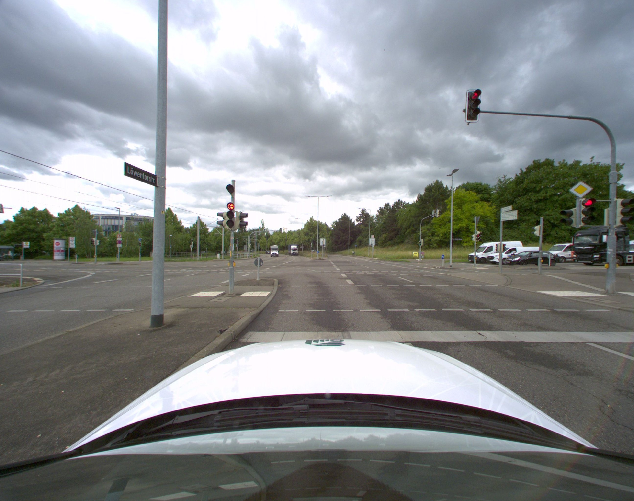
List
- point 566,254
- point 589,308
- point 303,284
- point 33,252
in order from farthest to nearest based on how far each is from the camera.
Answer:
point 33,252
point 566,254
point 303,284
point 589,308

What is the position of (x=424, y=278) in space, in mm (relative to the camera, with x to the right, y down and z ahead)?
(5357, 1537, 12361)

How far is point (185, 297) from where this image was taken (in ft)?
25.0

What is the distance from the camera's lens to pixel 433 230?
1896 inches

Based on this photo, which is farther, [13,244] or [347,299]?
[13,244]

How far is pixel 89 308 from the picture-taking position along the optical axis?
646 centimetres

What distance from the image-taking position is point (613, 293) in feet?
25.6

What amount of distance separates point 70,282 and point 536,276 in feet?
79.8

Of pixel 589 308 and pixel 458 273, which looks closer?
pixel 589 308

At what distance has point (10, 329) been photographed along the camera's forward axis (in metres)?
4.77

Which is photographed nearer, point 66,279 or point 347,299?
point 347,299

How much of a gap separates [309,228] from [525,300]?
5752cm

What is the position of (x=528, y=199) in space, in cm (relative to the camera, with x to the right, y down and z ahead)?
(3814, -911, 4375)

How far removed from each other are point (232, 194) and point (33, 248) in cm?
7487

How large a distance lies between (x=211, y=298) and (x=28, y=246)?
61.7 meters

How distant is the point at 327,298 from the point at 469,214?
47043mm

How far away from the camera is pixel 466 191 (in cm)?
4848

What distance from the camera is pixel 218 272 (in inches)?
657

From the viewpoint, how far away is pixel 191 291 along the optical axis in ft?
29.7

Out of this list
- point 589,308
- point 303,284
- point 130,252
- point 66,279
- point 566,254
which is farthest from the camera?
point 130,252

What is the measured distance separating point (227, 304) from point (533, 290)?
1049cm

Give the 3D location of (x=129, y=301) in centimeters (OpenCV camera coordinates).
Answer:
(-587, 159, 726)

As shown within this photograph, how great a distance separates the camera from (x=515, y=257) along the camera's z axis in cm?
2261
